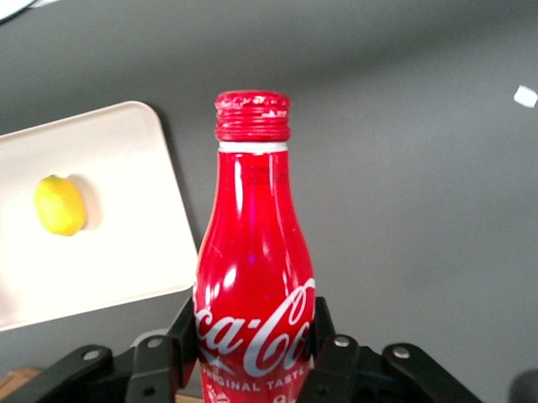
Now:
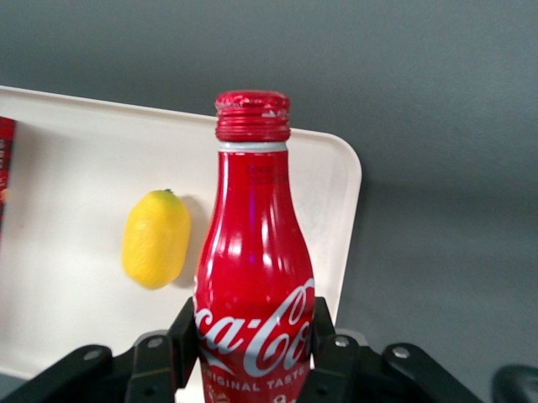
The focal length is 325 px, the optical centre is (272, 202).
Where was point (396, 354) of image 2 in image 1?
on the gripper
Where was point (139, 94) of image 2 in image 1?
[3, 124]
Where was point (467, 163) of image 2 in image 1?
[217, 83]
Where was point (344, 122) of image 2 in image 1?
[136, 89]
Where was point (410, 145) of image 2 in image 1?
[181, 86]
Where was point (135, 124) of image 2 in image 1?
[12, 144]
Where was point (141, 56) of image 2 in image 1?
out of view
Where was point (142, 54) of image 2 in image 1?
out of view
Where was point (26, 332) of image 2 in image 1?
[11, 300]
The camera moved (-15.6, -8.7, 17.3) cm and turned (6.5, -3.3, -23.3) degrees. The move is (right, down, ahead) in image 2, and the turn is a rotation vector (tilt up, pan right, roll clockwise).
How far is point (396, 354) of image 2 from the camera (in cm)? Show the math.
Match in image 1: it moves with the camera, so can't triangulate
Estimated depth ≈ 9.8 cm
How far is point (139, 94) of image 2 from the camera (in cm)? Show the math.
Match in image 1: (3, 124)
Lens distortion: small
With the camera's turn undone = (3, 124) rotated by (-6.5, 3.3, 23.3) degrees = (82, 75)
Disparity in x = 82 − 139 = -57 px
Pixels from centre = 82 − 272 = -190 px
Depth = (focal length × move right − pixels from centre × move ahead) ÷ disparity = (325 × (-15.6) − (-190) × 17.3) ÷ (-57) = (-5070 − (-3287)) ÷ (-57) = -1783 ÷ (-57) = 31.3 cm
